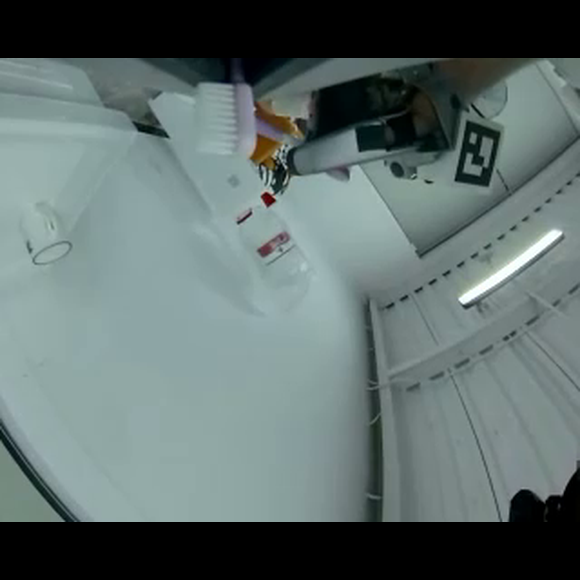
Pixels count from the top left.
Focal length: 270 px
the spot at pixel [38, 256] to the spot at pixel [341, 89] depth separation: 15 cm
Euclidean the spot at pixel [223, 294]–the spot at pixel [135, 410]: 71 cm
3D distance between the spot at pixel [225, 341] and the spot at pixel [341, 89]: 107 cm
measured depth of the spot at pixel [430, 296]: 373 cm
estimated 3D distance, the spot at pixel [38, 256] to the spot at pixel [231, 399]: 84 cm
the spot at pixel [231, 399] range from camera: 103 cm
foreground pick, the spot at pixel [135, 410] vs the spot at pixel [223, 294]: The spot at pixel [135, 410]
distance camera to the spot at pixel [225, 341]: 115 cm
